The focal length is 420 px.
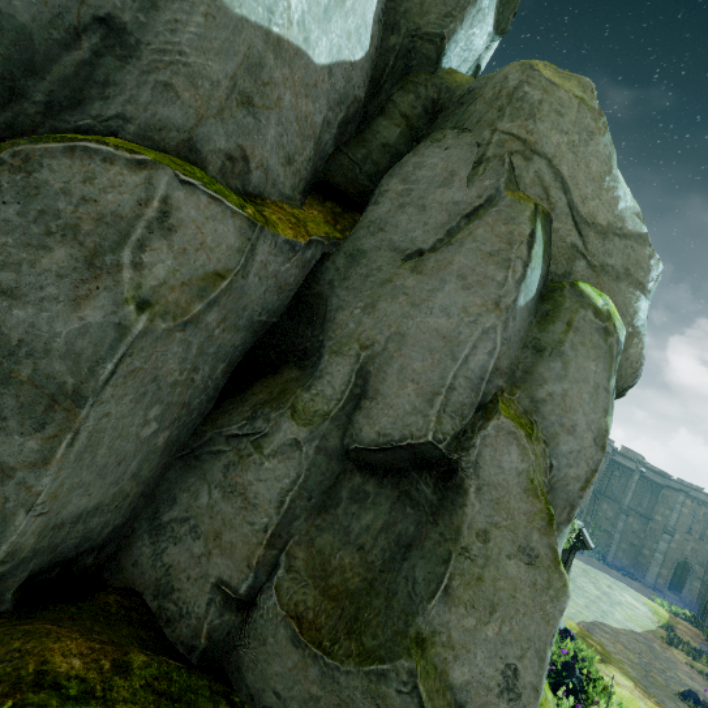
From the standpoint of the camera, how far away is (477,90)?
5.77m

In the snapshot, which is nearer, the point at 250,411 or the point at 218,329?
the point at 218,329

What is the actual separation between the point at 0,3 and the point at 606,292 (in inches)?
248

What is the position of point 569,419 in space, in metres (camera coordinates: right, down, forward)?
(2.13, 0.64, 4.03)

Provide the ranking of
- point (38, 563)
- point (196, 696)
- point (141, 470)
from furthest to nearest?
point (141, 470)
point (38, 563)
point (196, 696)

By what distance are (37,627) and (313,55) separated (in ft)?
19.2

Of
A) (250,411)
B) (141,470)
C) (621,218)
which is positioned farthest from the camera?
(621,218)

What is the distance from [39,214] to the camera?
10.1ft

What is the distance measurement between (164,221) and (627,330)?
5.53 m

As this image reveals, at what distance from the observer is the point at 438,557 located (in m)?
3.58

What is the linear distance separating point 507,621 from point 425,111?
7.08 metres

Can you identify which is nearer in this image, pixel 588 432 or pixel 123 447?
pixel 123 447

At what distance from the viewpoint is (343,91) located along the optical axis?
5.93 meters

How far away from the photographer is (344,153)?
627 cm

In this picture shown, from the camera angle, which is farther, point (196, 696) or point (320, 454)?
point (320, 454)

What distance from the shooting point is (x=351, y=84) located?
19.8ft

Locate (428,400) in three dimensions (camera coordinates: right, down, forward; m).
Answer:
(0.71, 0.43, 3.92)

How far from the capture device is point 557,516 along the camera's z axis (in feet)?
13.0

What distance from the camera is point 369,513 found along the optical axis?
13.7ft

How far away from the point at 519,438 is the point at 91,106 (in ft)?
15.2

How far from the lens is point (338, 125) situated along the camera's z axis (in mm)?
6147

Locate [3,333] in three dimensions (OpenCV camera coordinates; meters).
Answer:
(-2.40, -0.15, 3.03)

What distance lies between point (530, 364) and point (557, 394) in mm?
393
